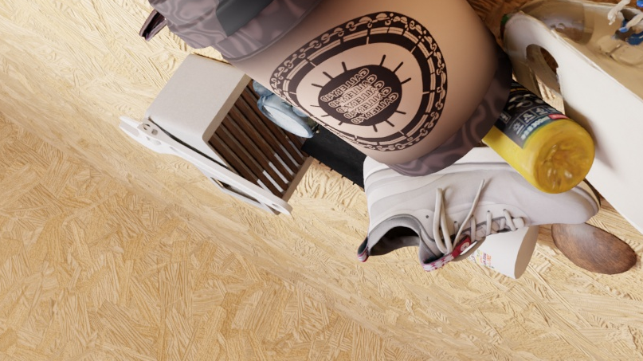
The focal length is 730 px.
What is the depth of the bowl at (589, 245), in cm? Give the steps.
Edge pixels: (552, 225), (636, 263)
Actual size across the line of sight: about 10.9 cm
Size in the image = sqrt((636 - 552)^2 + (263 - 225)^2) = 92 px
Depth = focal length * actual size / size in the image = 730 * 10.9 / 92 = 86.5 cm
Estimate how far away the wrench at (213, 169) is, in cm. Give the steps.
Edge pixels: (119, 117), (287, 214)
Actual size across the line of sight: about 26.6 cm
Size in the image = sqrt((287 - 119)^2 + (214 - 117)^2) = 194 px
Depth = focal length * actual size / size in the image = 730 * 26.6 / 194 = 100.1 cm
